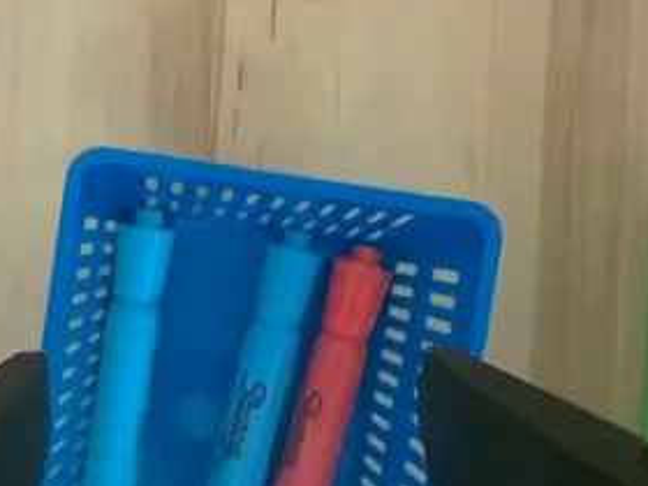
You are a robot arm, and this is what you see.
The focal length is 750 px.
farther from camera (the blue basket at (x=450, y=248) vs point (x=584, y=54)) ... point (x=584, y=54)
spatial distance point (x=561, y=133) to the blue basket at (x=450, y=248) (centimetres) ... 8
point (x=470, y=221) distance to camera (centimetres) ... 21
distance from camera to point (x=561, y=133) (centimetres) ... 27
closer to viewer point (x=93, y=21) vs point (x=542, y=484) ... point (x=542, y=484)
camera-to-point (x=299, y=17) distance (centimetres) ... 25
